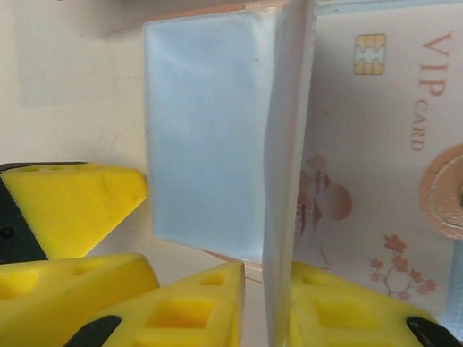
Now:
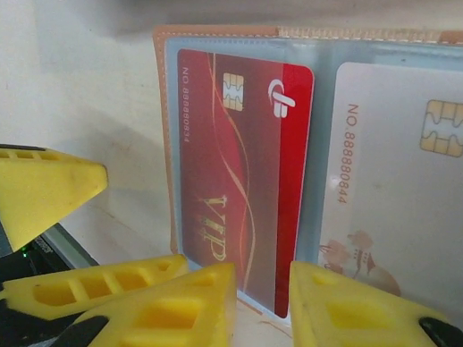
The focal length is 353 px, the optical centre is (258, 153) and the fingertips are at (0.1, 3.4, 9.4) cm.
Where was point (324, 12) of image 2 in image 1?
out of view
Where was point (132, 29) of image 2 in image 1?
[122, 27]
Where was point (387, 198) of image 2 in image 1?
[333, 121]
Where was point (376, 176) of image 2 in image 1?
[324, 104]
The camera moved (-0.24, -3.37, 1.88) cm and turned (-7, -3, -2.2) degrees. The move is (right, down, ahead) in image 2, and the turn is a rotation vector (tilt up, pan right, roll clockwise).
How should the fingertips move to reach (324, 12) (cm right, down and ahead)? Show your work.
Same point in image 1: out of view, so can't triangulate
Depth ≈ 9.4 cm
Right of the camera = (x − centre x) × depth ÷ focal length = (324 − 258) × 9.4 ÷ 353 = 1.8 cm
Down from the camera = (y − centre y) × depth ÷ focal length = (12 − 153) × 9.4 ÷ 353 = -3.8 cm
Offset = (right, down, depth) − fingertips = (1.8, -3.8, 9.4) − (0.1, 3.4, 9.4) = (1.7, -7.2, 0.0) cm
If I closed now, would that point be between the fingertips? no
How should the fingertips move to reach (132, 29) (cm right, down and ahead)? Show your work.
Same point in image 1: (122, 27)
Lens distortion: small
Corrected for the turn = (122, 27) rotated by (7, 3, 2.2) degrees = (142, -26)
Parallax in y = -26 − 29 = -55 px
Pixels from centre = -26 − 153 = -179 px
Depth = (focal length × move down − pixels from centre × move ahead) ÷ parallax = (353 × (-3.37) − (-179) × 1.88) ÷ (-55) = (-1189.61 − (-336.52)) ÷ (-55) = -853.09 ÷ (-55) = 15.5 cm
Right of the camera = (x − centre x) × depth ÷ focal length = (132 − 258) × 15.5 ÷ 353 = -5.5 cm
Down from the camera = (y − centre y) × depth ÷ focal length = (29 − 153) × 15.5 ÷ 353 = -5.4 cm
Offset = (right, down, depth) − fingertips = (-5.5, -5.4, 15.5) − (0.1, 3.4, 9.4) = (-5.6, -8.8, 6.1) cm
If I closed now, would that point be between the fingertips? no
